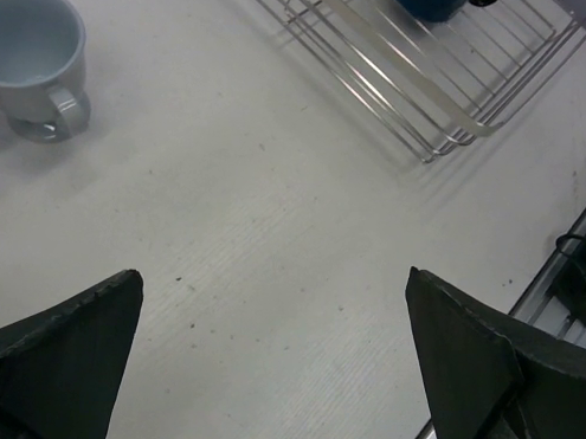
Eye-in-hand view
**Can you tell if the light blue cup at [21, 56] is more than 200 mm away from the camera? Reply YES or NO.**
YES

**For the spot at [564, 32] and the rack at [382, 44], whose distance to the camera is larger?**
spot at [564, 32]

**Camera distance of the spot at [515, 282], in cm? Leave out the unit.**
44.5

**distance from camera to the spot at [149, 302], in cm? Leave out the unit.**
35.8

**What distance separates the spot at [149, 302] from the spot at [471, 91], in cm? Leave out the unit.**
40.4

